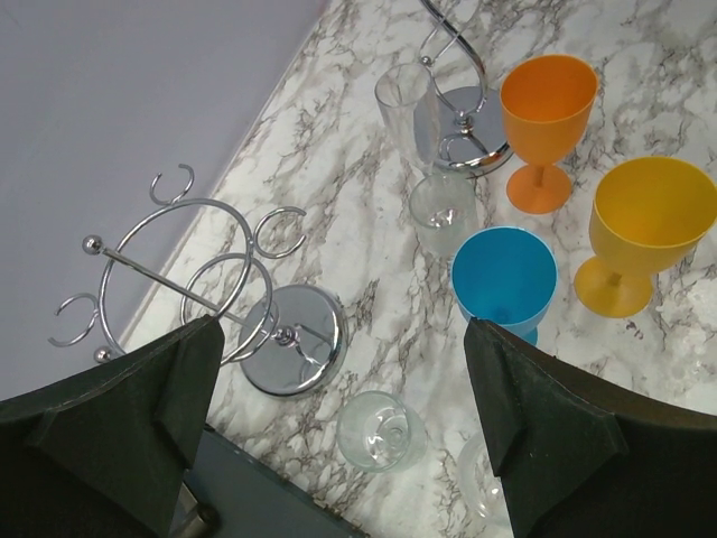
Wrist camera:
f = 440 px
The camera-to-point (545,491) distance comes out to 0.089 m.
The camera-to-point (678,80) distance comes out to 0.550 m.
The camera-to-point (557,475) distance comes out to 0.084 m.
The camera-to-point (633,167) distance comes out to 0.356 m.
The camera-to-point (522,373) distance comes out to 0.101 m.
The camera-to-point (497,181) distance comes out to 0.569 m.
